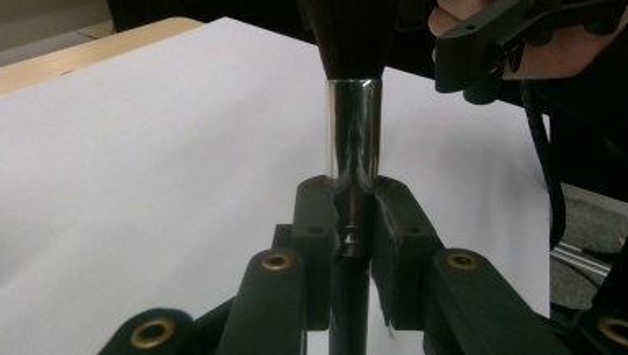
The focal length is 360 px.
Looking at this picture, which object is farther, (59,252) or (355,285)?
(59,252)

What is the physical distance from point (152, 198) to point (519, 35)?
0.247 m

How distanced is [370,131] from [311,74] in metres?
0.390

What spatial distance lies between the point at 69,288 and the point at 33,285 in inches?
0.79

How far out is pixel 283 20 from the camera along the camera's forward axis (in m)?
1.170

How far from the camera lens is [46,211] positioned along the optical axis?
0.243 metres

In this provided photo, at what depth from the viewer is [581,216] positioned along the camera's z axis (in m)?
1.256

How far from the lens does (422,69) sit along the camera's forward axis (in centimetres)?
94.3

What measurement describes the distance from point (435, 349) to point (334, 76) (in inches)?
2.49

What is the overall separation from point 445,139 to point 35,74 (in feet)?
1.559

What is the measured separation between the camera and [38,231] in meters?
0.230

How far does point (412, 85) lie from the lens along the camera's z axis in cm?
46.7

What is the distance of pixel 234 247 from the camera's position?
240 millimetres

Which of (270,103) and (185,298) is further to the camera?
(270,103)

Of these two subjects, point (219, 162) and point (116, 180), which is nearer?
point (116, 180)

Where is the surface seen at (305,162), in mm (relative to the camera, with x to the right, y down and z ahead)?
(-8, -13, 319)

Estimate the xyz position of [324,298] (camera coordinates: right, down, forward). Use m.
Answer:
(0.002, 0.026, 0.077)

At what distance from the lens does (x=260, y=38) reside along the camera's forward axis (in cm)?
52.8

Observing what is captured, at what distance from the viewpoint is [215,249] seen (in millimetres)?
236

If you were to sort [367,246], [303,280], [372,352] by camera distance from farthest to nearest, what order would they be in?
1. [372,352]
2. [367,246]
3. [303,280]

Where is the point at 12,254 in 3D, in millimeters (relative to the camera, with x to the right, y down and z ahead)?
(-185, 47, 215)

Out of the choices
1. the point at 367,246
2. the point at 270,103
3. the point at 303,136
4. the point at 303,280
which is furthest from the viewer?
the point at 270,103

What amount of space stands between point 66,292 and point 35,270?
1.07 inches
